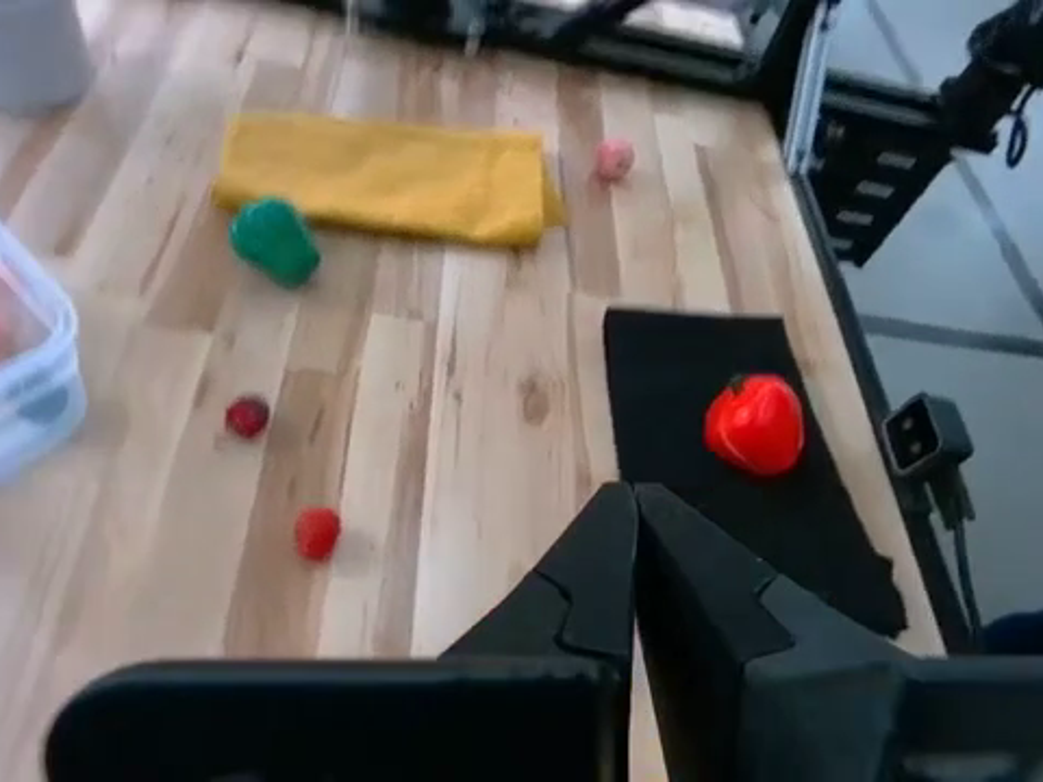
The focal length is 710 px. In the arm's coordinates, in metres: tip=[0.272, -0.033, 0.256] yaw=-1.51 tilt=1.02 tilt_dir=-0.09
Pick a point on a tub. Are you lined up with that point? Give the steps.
Tub: pixel (38, 405)
Where the gripper would land if lowered straight down: below the image
Error right in the image ≈ -0.216 m
Error up in the image ≈ 0.139 m
Image right, in the arm's axes = (cos(yaw), sin(yaw)) = (cos(-1.51), sin(-1.51)) = (0.061, -0.998)
Image up, in the arm's axes = (-sin(yaw), cos(yaw)) = (0.998, 0.061)
Move = error right * image right + error up * image up = -0.216 * (0.061, -0.998) + 0.139 * (0.998, 0.061) = (0.126, 0.224) m
New position = tip + move = (0.272, -0.033) + (0.126, 0.224) = (0.398, 0.191) m
Distance to move = sqrt(0.126^2 + 0.224^2) = 0.257 m
Lined up (within 0.02 m)? 0.257 >= 0.02, so no
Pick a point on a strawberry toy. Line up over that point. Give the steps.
Strawberry toy: pixel (755, 424)
Where the gripper would land if lowered straight down: below the image
Error right in the image ≈ 0.150 m
Error up in the image ≈ 0.194 m
Image right, in the arm's axes = (cos(yaw), sin(yaw)) = (cos(-1.51), sin(-1.51)) = (0.061, -0.998)
Image up, in the arm's axes = (-sin(yaw), cos(yaw)) = (0.998, 0.061)
Move = error right * image right + error up * image up = 0.150 * (0.061, -0.998) + 0.194 * (0.998, 0.061) = (0.203, -0.138) m
New position = tip + move = (0.272, -0.033) + (0.203, -0.138) = (0.475, -0.171) m
Distance to move = sqrt(0.203^2 + (-0.138)^2) = 0.245 m
Already lined up (within 0.02 m)? 0.245 >= 0.02, so no
